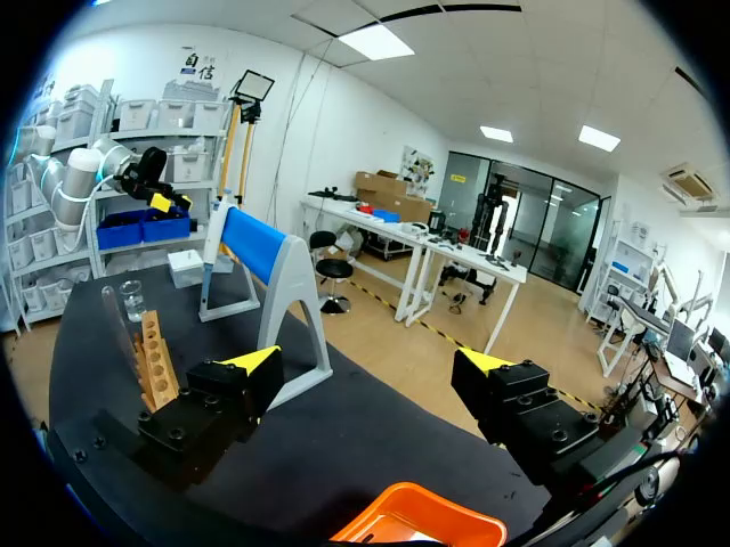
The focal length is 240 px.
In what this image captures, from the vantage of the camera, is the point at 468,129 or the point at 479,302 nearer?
the point at 479,302

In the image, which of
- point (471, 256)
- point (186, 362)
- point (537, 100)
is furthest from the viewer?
point (537, 100)

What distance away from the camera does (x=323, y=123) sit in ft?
8.64

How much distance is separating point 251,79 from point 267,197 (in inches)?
57.58

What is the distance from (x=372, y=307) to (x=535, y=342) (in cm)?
176.1

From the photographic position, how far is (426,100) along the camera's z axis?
3.12 meters

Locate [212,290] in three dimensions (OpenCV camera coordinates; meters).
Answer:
(-0.450, 0.068, 0.582)

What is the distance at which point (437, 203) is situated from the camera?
19.165 feet

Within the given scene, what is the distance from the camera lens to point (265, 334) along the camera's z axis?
27.3 centimetres

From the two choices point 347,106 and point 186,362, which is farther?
point 347,106

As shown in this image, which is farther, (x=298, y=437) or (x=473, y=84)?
(x=473, y=84)

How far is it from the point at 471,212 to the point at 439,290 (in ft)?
10.83

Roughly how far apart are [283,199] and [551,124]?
3.80 meters

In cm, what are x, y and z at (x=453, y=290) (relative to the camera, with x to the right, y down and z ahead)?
(107.0, 30.4, 295.0)

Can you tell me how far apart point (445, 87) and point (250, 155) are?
2.58m

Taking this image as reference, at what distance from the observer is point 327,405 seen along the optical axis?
35.0 cm

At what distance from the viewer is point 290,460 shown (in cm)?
23.6

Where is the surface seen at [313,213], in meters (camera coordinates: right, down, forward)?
(-0.730, -0.678, 2.994)

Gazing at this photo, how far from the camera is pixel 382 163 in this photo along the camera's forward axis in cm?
375.1

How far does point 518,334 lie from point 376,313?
4.999 feet

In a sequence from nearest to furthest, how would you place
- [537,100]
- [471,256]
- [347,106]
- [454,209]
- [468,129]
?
[471,256], [537,100], [347,106], [468,129], [454,209]

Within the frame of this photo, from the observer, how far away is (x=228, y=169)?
1953 mm

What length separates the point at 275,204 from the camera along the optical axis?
2591 mm
